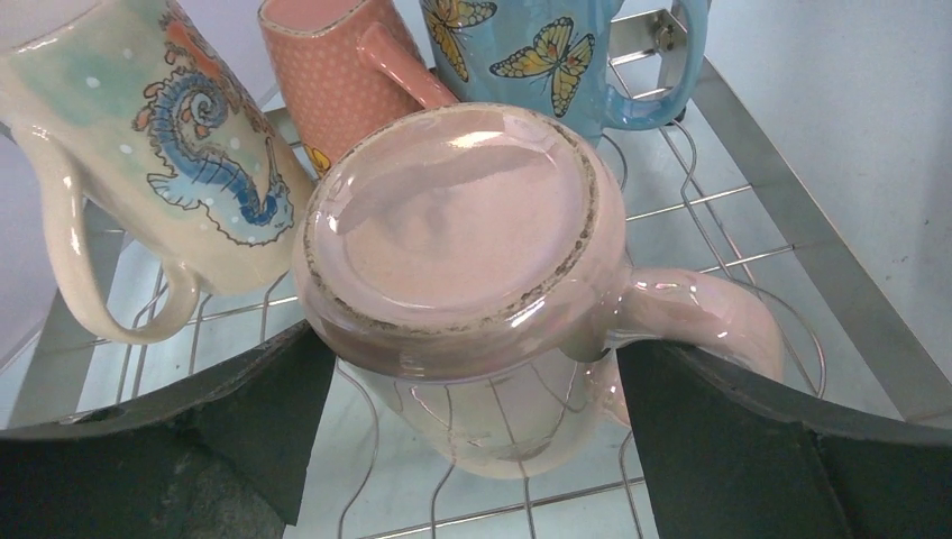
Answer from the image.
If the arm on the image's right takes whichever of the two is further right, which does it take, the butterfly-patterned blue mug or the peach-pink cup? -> the butterfly-patterned blue mug
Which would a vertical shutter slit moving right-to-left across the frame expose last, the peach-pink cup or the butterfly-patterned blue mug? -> the peach-pink cup
